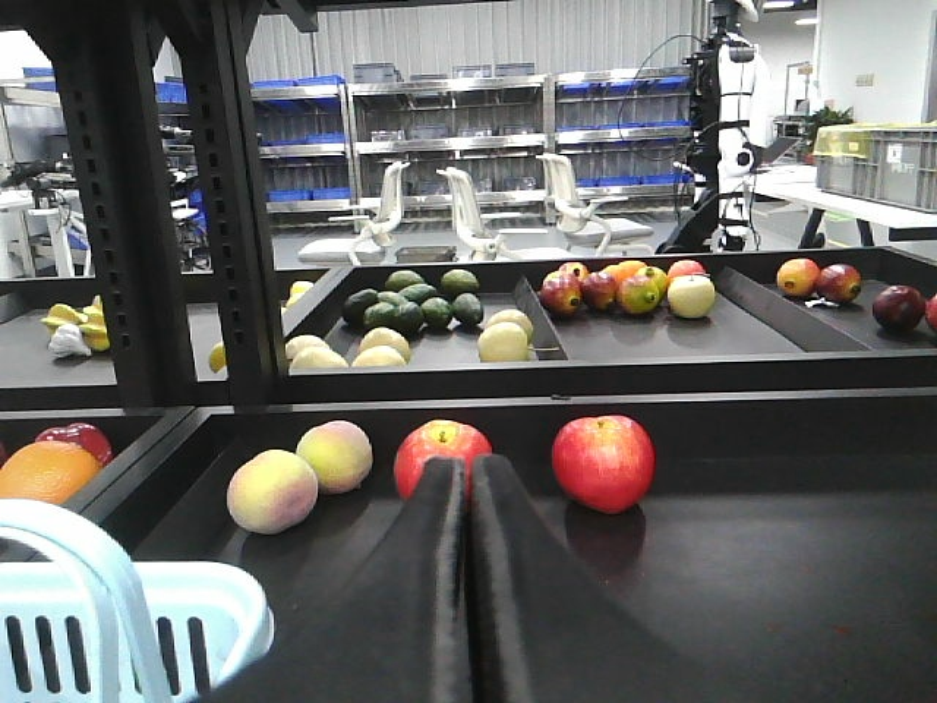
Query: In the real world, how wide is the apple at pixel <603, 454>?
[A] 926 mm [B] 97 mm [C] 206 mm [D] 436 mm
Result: B
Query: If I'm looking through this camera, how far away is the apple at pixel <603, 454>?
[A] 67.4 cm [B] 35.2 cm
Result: A
